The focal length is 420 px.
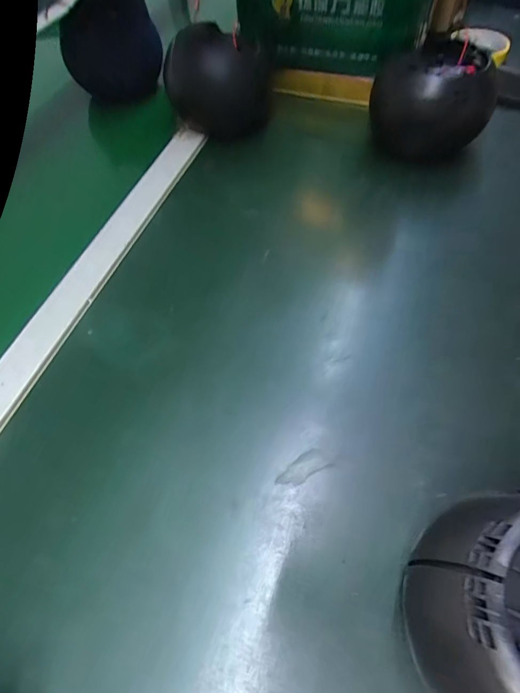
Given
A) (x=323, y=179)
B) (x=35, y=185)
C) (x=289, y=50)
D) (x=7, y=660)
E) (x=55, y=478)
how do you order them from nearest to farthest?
(x=7, y=660), (x=55, y=478), (x=289, y=50), (x=323, y=179), (x=35, y=185)

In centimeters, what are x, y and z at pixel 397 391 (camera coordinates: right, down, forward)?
(11.3, 3.7, 34.0)

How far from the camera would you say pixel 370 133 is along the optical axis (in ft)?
1.71

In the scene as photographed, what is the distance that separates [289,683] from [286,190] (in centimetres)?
60.1

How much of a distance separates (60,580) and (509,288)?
433 mm

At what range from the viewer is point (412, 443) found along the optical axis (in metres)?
0.31

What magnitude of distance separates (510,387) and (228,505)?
24.0 centimetres

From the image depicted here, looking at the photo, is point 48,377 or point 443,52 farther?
point 443,52

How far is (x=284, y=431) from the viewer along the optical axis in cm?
31.8

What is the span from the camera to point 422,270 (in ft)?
1.35

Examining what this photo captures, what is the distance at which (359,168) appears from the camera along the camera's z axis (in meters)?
0.58

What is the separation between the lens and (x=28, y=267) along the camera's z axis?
76.1 cm

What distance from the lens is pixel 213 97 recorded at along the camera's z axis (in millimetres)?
541

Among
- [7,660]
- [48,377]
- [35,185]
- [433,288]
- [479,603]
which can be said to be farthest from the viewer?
[35,185]

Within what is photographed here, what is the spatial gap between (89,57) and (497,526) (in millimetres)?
748

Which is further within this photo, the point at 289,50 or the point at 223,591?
the point at 289,50

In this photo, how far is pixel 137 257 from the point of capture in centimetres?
43.8

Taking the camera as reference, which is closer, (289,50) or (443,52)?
(443,52)

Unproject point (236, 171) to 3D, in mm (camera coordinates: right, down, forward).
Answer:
(-35, -261, 619)

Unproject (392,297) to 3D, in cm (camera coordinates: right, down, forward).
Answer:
(12.5, -4.6, 39.3)

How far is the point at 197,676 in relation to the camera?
0.24 m

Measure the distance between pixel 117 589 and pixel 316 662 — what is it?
0.13 metres

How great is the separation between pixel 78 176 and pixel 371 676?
737 millimetres
